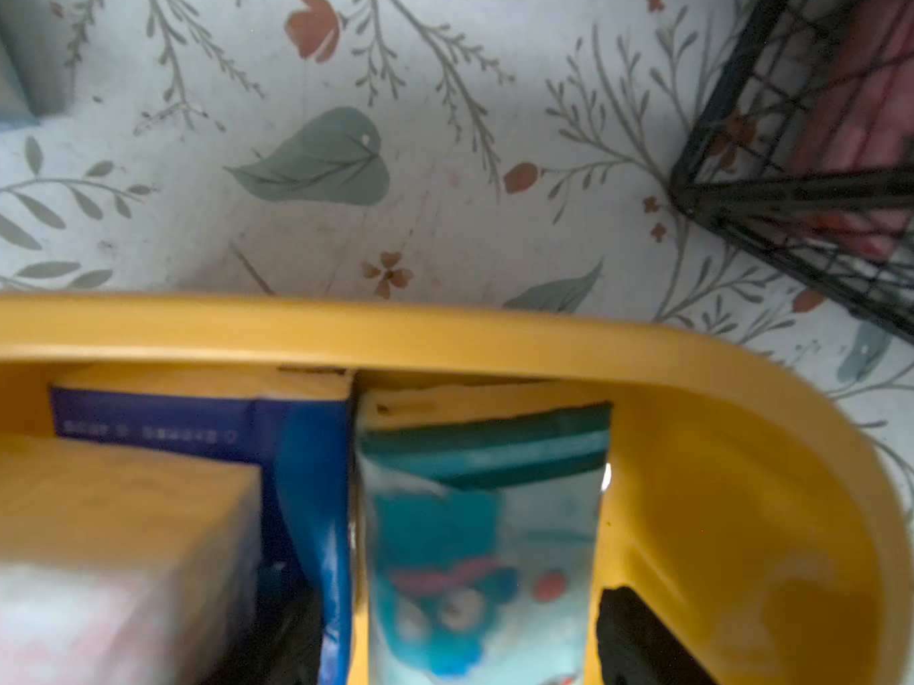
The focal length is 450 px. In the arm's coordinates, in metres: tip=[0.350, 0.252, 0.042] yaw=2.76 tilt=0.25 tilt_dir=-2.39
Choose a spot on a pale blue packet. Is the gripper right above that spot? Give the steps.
Pale blue packet: at (482, 463)
Spot straight below the gripper: (468, 610)
Error right in the picture ≈ 0.001 m
Error up in the picture ≈ 0.034 m
Picture right, in the arm's axes = (cos(yaw), sin(yaw)) = (cos(2.76), sin(2.76)) = (-0.928, 0.372)
Picture up, in the arm's axes = (-sin(yaw), cos(yaw)) = (-0.372, -0.928)
Move = error right · picture right + error up · picture up = 0.001 · (-0.928, 0.372) + 0.034 · (-0.372, -0.928) = (-0.014, -0.031) m
Target = tip + move = (0.350, 0.252) + (-0.014, -0.031) = (0.336, 0.221) m
Length of the move = √((-0.014)² + (-0.031)²) = 0.034 m
Lined up (within 0.02 m)? 0.034 ≥ 0.02, so no
